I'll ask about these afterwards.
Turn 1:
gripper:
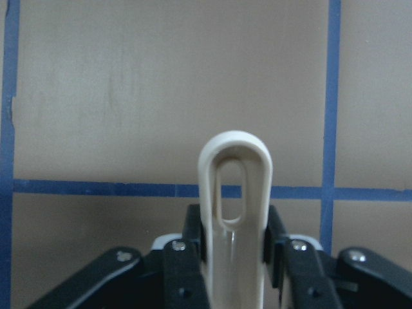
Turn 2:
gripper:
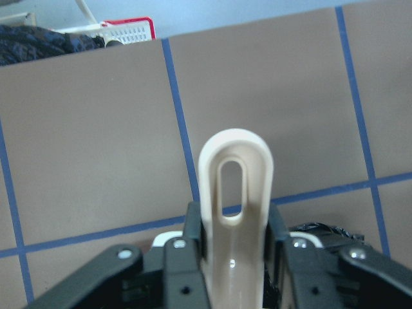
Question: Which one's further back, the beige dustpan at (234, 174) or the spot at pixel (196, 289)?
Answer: That would be the beige dustpan at (234, 174).

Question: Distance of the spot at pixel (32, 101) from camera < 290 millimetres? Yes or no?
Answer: No

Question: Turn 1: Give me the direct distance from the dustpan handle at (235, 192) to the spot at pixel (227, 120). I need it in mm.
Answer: About 56 millimetres.

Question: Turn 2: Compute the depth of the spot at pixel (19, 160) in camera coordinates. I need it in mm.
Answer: The spot at pixel (19, 160) sits about 378 millimetres away.

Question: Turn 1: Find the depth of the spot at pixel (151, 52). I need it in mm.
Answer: 226 millimetres from the camera.

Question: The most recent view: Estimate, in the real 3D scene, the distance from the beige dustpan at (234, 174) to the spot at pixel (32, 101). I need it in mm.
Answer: Around 276 millimetres, point to point.

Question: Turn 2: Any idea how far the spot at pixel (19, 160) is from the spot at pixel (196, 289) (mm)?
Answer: Close to 379 millimetres.

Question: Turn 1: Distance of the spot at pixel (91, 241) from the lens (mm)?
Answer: Roughly 219 millimetres.

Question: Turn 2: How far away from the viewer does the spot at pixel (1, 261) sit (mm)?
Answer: Estimated at 371 millimetres.

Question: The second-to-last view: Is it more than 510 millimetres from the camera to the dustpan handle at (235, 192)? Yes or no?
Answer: No

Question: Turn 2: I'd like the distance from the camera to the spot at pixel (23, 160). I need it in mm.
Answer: Approximately 378 millimetres.

